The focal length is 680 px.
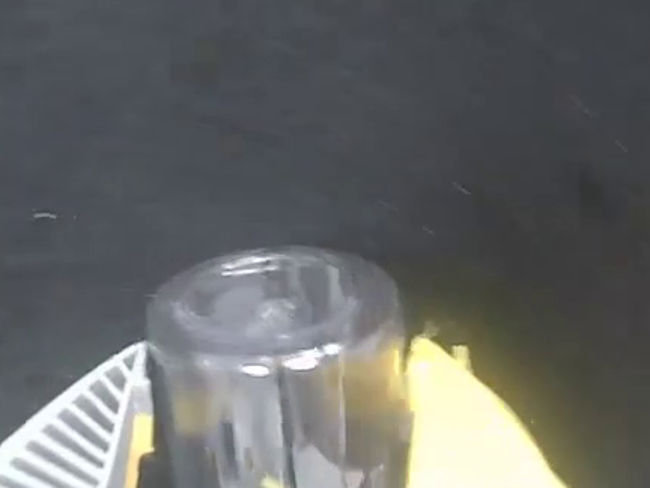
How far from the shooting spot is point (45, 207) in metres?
0.15

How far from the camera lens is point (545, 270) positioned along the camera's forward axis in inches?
7.25

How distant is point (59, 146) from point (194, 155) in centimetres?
3.1

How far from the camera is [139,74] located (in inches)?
6.22

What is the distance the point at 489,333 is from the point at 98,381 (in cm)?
10.5

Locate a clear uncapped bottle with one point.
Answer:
(274, 416)

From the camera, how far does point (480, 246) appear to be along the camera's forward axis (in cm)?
18.0

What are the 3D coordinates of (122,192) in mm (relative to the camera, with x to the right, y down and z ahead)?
(-47, -12, 156)

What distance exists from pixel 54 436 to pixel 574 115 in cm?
15.0

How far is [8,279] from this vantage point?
0.15 metres

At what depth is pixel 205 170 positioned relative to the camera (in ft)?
0.53

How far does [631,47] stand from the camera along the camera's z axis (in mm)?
192

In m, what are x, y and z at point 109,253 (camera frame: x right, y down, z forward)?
(-0.050, 0.002, 0.155)

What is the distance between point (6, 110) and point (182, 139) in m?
0.04

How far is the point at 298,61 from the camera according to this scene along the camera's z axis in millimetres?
168
